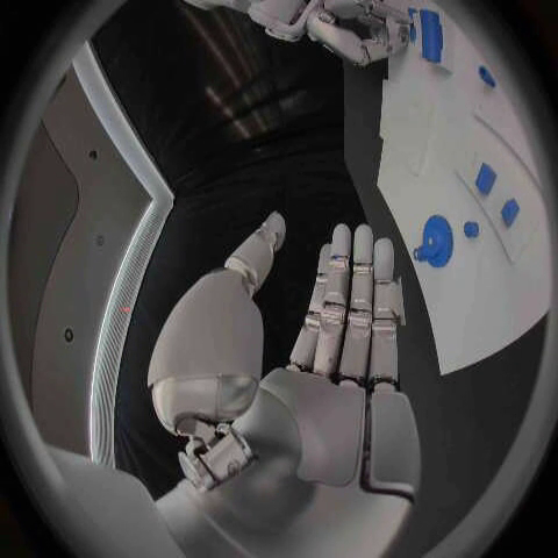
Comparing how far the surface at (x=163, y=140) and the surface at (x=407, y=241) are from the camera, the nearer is the surface at (x=407, y=241).
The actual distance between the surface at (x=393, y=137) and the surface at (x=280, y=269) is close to 65.6 centimeters.
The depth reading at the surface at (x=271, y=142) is 100.6 centimeters.
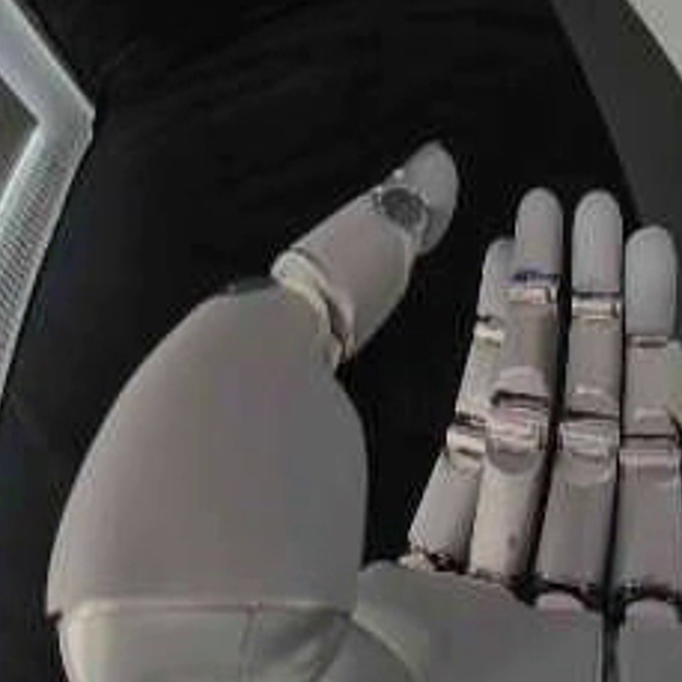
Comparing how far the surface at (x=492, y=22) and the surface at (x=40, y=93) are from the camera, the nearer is the surface at (x=492, y=22).
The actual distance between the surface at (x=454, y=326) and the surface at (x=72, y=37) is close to 154.4 centimeters.
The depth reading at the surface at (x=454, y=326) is 64.2 centimeters.
